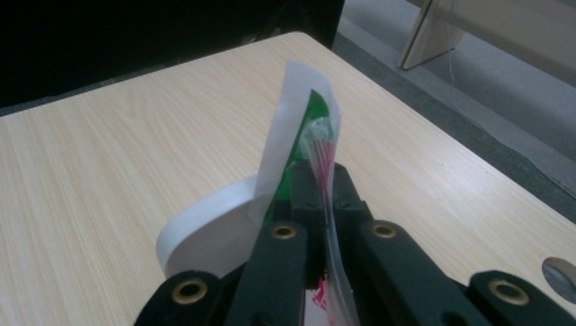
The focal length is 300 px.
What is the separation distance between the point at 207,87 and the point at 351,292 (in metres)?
0.426

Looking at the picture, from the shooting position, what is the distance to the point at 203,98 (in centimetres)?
43.1

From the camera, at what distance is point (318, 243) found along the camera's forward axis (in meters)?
0.079

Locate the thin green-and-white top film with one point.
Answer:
(302, 131)

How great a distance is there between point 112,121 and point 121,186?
110 mm

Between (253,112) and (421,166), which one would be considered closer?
(421,166)

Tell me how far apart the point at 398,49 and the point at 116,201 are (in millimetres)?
2035

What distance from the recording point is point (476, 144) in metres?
1.449

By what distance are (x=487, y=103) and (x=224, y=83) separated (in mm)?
1751

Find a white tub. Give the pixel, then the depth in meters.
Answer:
(204,235), 0.121 meters

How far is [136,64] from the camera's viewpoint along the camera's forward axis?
737 millimetres

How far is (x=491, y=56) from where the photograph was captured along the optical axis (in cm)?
203.7

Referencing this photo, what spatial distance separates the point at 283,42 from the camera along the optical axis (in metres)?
0.553

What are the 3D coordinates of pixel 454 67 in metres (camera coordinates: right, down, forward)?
(1.075, -0.618, 1.892)

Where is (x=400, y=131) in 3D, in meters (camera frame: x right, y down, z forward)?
(0.165, -0.047, 0.432)

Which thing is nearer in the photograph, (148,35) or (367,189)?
(367,189)

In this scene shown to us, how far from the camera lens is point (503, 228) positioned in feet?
1.126

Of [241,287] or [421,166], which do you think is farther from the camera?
[421,166]

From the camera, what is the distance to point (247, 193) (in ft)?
0.369
